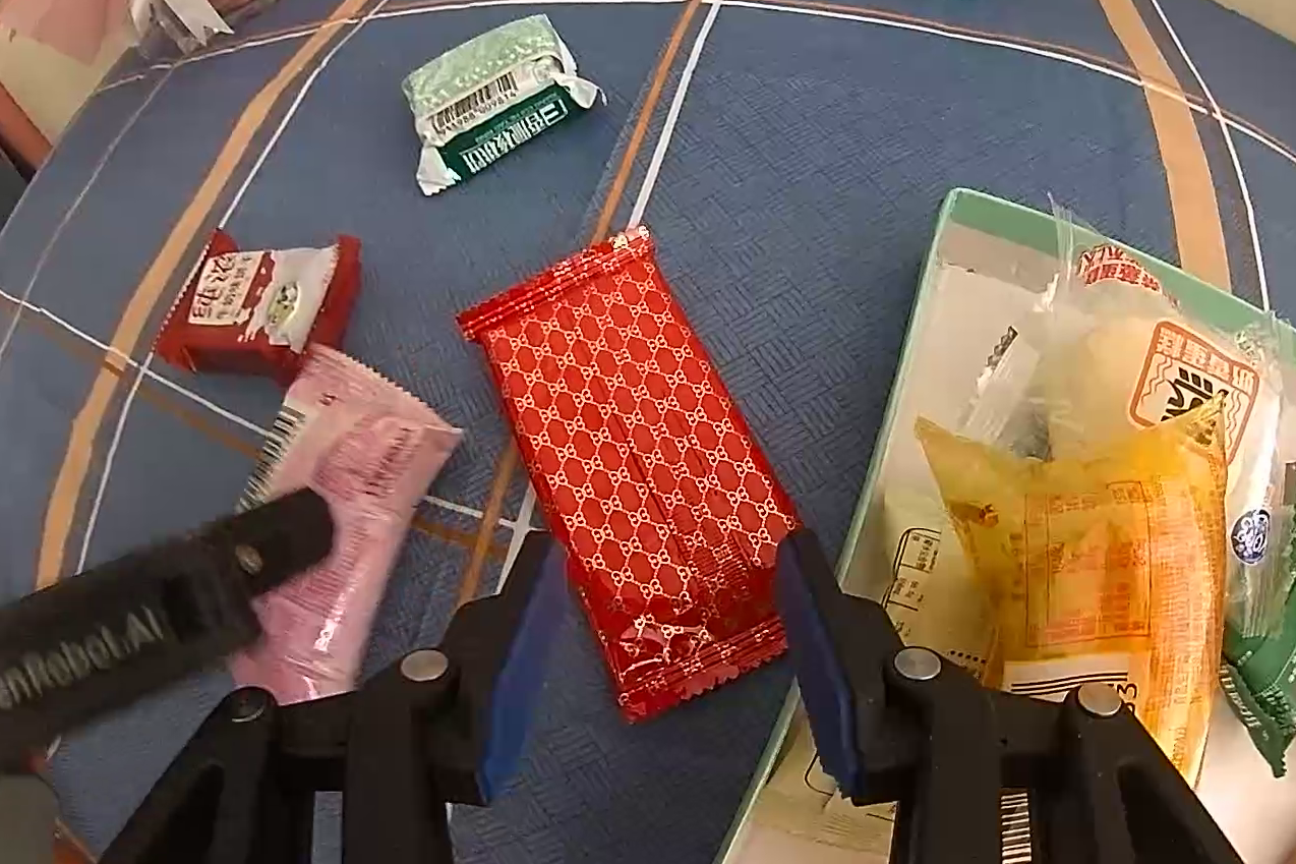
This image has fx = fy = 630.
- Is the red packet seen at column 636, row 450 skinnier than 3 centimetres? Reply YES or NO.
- NO
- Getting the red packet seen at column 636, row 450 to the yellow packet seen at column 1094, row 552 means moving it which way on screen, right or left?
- right
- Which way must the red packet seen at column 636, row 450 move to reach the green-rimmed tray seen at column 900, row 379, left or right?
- right
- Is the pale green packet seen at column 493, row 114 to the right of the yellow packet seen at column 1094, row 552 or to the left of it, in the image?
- left
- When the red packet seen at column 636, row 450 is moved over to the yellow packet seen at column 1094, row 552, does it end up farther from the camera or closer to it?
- closer
